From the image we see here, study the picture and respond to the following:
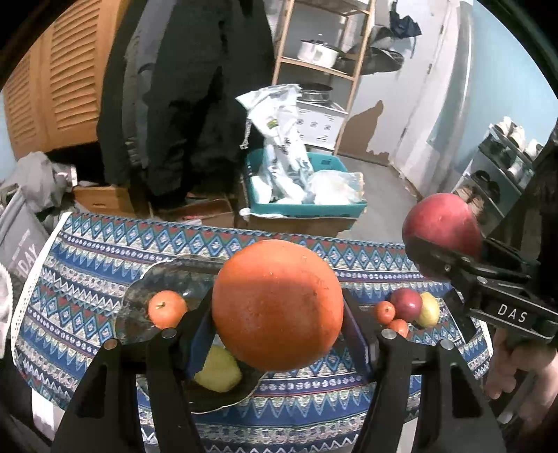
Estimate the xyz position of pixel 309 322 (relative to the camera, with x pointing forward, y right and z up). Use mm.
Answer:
(78, 13, -34)

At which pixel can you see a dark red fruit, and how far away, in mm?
(405,304), 332 mm

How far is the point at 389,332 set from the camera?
0.229 feet

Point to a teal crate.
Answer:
(307, 209)

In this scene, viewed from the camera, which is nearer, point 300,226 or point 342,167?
point 300,226

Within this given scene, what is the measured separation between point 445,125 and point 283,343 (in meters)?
1.880

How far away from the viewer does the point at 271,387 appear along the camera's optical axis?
249mm

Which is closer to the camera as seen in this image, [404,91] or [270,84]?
[270,84]

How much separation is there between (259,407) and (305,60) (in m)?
0.944

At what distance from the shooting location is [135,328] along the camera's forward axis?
0.855 feet

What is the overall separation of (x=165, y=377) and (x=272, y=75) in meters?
0.783

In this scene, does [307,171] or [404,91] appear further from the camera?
[404,91]

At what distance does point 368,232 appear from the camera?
1081 mm

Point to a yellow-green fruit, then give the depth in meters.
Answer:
[429,308], 0.332 meters

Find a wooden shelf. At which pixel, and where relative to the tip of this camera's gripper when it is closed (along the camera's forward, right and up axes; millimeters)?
(356,71), offset (430, 283, 621)

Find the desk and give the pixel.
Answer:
(87, 251)

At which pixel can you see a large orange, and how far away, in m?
(277,305), 0.078 m

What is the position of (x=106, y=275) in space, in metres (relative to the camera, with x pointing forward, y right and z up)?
(0.306, -0.325, -0.077)

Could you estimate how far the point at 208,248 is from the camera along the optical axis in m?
0.386

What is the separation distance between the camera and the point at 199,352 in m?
0.070

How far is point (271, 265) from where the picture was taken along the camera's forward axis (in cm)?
8.7

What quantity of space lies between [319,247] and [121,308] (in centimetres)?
37.6

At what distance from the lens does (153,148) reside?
0.437 m
